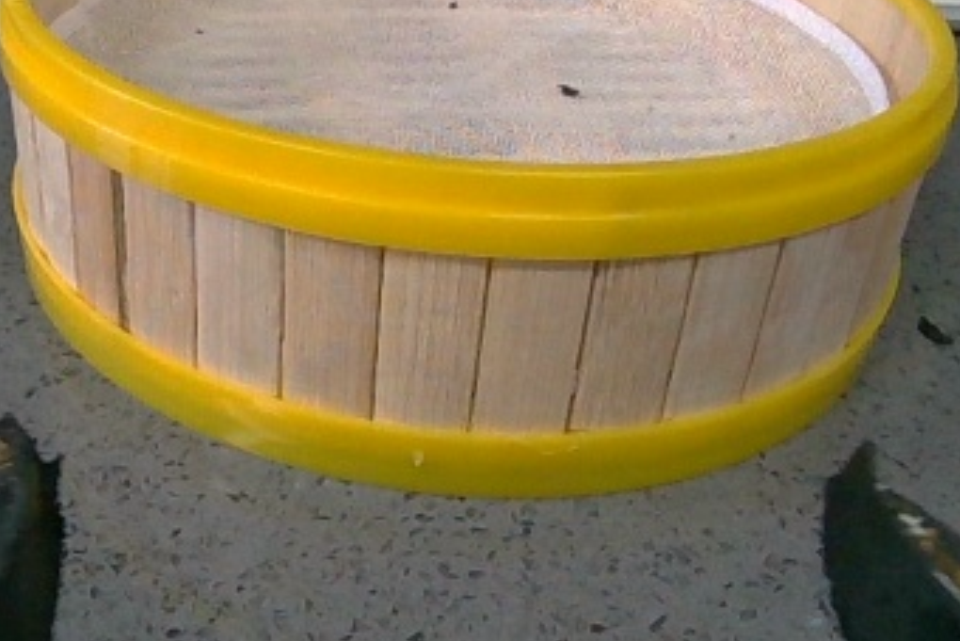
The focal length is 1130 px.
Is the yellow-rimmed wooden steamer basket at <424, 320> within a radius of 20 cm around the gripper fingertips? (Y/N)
Y
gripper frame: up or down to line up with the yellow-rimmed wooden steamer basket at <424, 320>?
down
